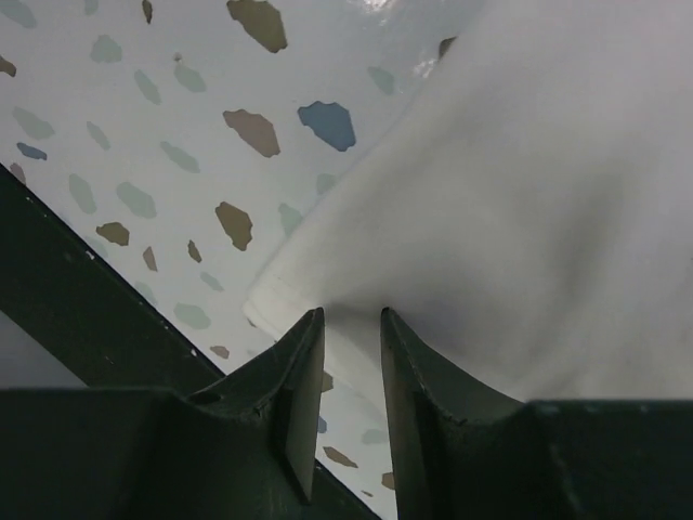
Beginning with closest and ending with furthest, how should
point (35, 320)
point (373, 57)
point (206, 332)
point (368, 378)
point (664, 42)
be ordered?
point (664, 42)
point (373, 57)
point (368, 378)
point (206, 332)
point (35, 320)

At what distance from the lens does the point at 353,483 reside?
0.744 ft

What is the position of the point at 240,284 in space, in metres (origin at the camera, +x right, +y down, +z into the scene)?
(-0.047, 0.007, 0.174)

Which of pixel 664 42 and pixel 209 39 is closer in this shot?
pixel 664 42

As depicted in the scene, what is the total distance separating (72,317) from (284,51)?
0.201 meters

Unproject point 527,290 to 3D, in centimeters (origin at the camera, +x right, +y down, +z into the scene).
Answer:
(5.2, 0.7, 12.7)

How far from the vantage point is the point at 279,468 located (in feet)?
0.216

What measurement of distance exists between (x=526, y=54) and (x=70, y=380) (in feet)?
1.037

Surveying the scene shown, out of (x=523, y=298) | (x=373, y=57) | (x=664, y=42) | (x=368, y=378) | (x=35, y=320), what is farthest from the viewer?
(x=35, y=320)

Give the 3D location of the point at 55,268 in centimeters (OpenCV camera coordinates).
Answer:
(-15.3, 0.1, 21.5)

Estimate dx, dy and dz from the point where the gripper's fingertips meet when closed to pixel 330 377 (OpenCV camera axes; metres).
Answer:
(-0.009, 0.030, 0.036)

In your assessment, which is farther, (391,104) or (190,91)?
(190,91)

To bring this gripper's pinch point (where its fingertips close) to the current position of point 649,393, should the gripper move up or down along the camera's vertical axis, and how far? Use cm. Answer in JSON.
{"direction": "down", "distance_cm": 2.2}

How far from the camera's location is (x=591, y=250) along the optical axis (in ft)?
0.373

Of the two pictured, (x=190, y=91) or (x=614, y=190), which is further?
(x=190, y=91)

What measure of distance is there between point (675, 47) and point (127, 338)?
247mm

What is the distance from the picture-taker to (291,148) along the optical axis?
0.132 m

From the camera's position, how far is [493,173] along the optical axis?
0.113m

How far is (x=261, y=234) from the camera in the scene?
0.155 meters

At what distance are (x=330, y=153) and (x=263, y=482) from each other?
93 mm

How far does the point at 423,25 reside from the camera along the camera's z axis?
0.329 feet

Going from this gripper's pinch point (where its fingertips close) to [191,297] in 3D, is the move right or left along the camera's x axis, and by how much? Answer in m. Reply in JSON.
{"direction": "left", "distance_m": 0.073}

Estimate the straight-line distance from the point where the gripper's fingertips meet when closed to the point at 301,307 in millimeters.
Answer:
26

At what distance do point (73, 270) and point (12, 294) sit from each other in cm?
6.8

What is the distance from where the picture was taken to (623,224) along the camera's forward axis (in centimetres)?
10.7

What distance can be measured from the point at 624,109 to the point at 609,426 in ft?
0.289

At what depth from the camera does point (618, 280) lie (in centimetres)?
11.5
